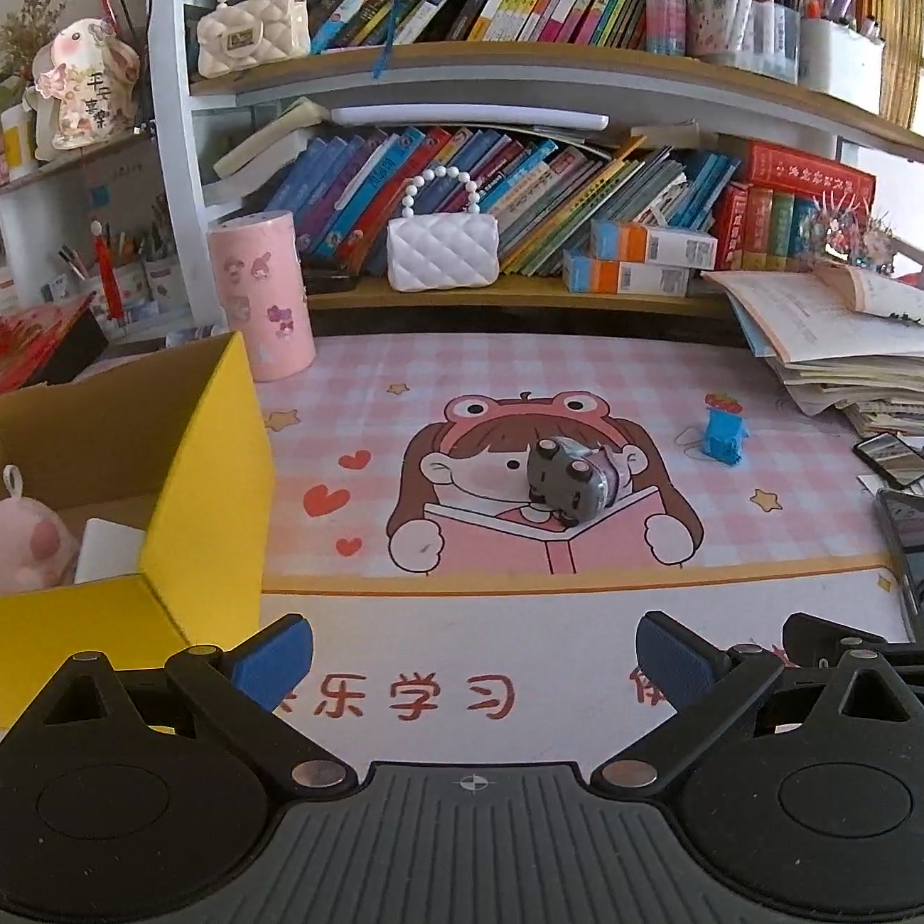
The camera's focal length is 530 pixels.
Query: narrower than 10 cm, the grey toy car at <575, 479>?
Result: yes
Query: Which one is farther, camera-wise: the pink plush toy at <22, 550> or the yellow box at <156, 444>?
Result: the yellow box
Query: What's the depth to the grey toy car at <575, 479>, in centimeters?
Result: 32 cm
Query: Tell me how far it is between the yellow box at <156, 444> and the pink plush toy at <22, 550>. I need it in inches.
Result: 6 in
